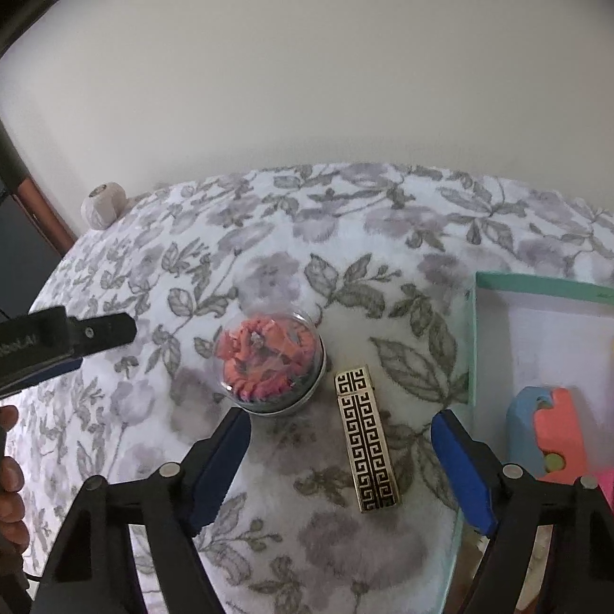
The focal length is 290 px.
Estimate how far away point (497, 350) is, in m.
0.159
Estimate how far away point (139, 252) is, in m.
0.330
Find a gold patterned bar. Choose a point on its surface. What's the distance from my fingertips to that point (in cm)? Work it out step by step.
Where the fingertips would meet: at (340, 413), depth ≈ 12.9 cm
Gold patterned bar: at (376, 487), depth ≈ 12.6 cm
Ahead = object depth - fingertip depth = 12.6 - 12.9 = -0.3 cm
Right of the fingertips ≈ 1.7 cm
Down from the fingertips ≈ 3.8 cm
Total distance = sqrt(ahead^2 + right^2 + down^2) = sqrt((-0.3)^2 + 1.7^2 + 3.8^2) = 4.2 cm
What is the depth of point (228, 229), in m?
0.293
